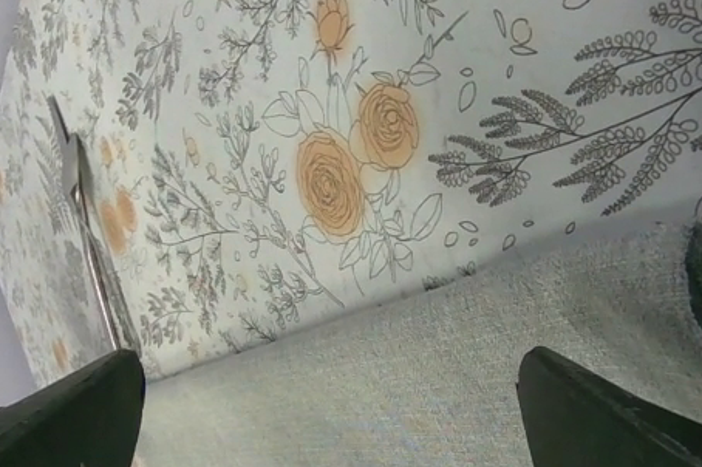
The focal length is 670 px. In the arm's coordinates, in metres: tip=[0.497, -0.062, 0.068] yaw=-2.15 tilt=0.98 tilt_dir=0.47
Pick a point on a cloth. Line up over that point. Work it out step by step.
Cloth: at (334, 447)
Where the gripper would land: (507, 283)
Offset right in the image ≈ -0.081 m
Offset up in the image ≈ -0.112 m
Image right, in the arm's axes = (cos(yaw), sin(yaw)) = (cos(-2.15), sin(-2.15)) = (-0.547, -0.837)
Image up, in the arm's axes = (-sin(yaw), cos(yaw)) = (0.837, -0.547)
Move = offset right × image right + offset up × image up = -0.081 × (-0.547, -0.837) + (-0.112) × (0.837, -0.547) = (-0.049, 0.129) m
Goal = tip + move = (0.497, -0.062) + (-0.049, 0.129) = (0.448, 0.067) m
Distance to move = √((-0.049)² + 0.129²) = 0.138 m
Lined up to begin with (within 0.02 m)? 0.138 ≥ 0.02, so no
